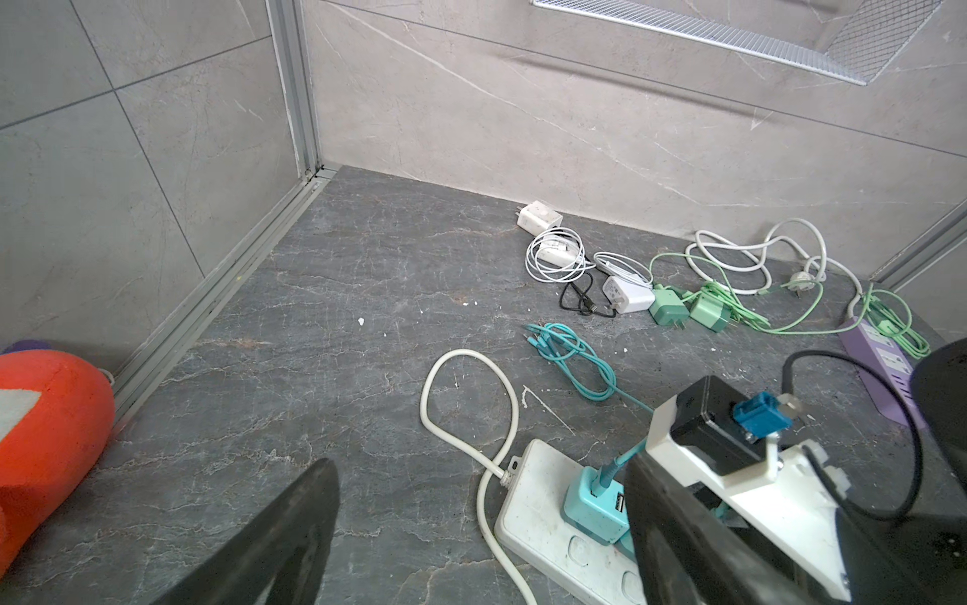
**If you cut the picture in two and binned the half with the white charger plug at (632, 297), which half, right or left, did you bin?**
Right.

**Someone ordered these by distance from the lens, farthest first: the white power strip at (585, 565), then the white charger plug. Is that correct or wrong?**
Wrong.

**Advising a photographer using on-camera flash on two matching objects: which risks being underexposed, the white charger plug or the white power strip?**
The white charger plug.

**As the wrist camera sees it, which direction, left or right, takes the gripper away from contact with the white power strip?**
Left.

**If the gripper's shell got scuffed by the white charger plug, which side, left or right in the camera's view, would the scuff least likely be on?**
Left.

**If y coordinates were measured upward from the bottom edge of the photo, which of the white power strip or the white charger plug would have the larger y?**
The white charger plug.

